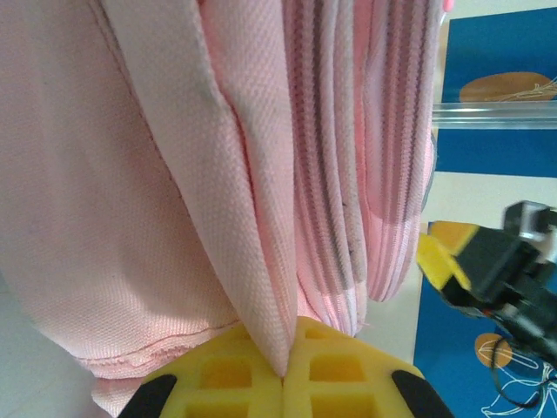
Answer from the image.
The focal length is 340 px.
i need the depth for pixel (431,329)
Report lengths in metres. About 0.675 m
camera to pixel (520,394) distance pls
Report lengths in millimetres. About 604 mm
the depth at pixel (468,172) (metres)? About 0.704 m
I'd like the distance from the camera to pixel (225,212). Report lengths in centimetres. About 7.4 cm
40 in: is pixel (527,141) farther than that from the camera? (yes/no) No
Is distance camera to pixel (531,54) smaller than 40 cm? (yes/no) No
